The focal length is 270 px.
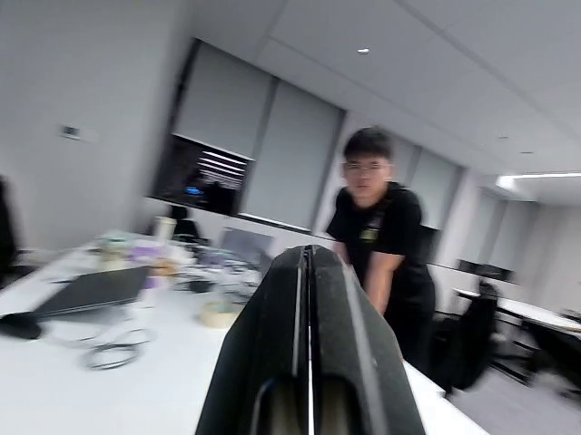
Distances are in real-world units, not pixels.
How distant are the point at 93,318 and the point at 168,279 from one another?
0.41m

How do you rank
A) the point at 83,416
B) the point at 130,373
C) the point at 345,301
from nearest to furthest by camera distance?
the point at 345,301 < the point at 83,416 < the point at 130,373

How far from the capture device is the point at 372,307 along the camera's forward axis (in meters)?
0.07

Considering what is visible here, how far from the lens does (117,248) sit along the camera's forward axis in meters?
0.95

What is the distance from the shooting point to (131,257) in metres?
1.14

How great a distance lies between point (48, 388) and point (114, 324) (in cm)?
25.0

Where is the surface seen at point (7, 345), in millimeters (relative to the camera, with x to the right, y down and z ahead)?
(-558, 210, 514)

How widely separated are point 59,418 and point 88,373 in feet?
0.38

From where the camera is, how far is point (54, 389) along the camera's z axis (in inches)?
17.73

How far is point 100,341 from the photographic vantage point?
61.1 centimetres

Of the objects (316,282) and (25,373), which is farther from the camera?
(25,373)

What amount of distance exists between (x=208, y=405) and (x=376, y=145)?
1.05m

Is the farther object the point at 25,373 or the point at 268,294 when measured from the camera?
the point at 25,373

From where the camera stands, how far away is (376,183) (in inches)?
40.62

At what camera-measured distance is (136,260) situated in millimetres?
1133

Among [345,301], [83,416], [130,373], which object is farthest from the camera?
[130,373]

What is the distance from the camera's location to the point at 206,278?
1.20 m

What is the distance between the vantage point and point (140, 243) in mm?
1235

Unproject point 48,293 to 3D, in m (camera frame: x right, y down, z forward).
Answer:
(-0.683, 0.157, 0.745)

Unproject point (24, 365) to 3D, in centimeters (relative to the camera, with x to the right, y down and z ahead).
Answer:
(-48.8, 23.0, 47.8)

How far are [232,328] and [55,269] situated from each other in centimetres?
116.0

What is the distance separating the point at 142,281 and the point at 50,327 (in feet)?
0.76
